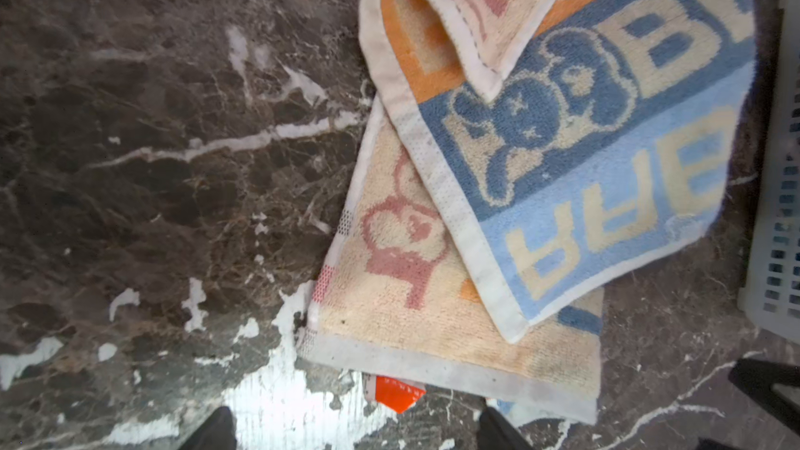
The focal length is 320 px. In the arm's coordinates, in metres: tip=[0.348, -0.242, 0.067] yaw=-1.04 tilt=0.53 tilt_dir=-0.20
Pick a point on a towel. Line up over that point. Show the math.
Towel: at (571, 156)
Where the gripper would land: (305, 353)
Gap right in the image: about 0.124 m
Gap up in the image: about 0.084 m
Image right, in the arm's axes = (cos(yaw), sin(yaw)) = (cos(-1.04), sin(-1.04)) = (0.506, -0.862)
Image up, in the arm's axes = (-sin(yaw), cos(yaw)) = (0.862, 0.506)
Move = gap right * image right + gap up * image up = 0.124 * (0.506, -0.862) + 0.084 * (0.862, 0.506) = (0.135, -0.064) m
New position = tip + move = (0.348, -0.242) + (0.135, -0.064) = (0.483, -0.306) m
Length of the move = sqrt(0.135^2 + (-0.064)^2) = 0.149 m
Lined up already (within 0.02 m)? 0.149 >= 0.02, so no
